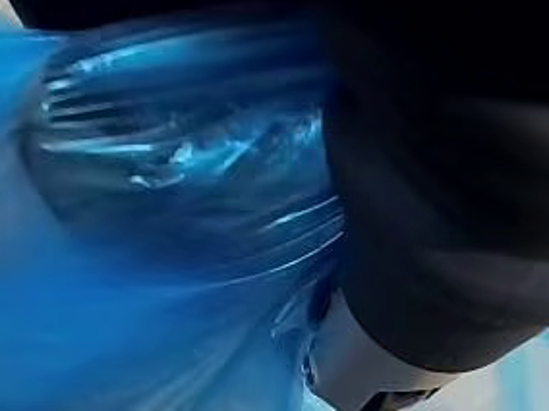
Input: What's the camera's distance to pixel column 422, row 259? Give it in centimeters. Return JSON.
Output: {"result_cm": 7.6}
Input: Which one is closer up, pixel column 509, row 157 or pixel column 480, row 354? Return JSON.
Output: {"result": "pixel column 509, row 157"}
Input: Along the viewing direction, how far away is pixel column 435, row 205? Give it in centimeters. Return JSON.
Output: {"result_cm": 7.1}
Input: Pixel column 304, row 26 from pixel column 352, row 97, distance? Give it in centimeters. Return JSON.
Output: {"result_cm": 3.4}
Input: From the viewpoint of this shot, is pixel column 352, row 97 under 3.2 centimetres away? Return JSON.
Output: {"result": false}
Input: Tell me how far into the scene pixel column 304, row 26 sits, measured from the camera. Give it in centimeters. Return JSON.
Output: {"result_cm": 10.6}
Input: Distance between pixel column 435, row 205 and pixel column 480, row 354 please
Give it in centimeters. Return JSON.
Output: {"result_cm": 3.7}
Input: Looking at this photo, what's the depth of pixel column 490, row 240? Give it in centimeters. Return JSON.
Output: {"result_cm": 6.9}
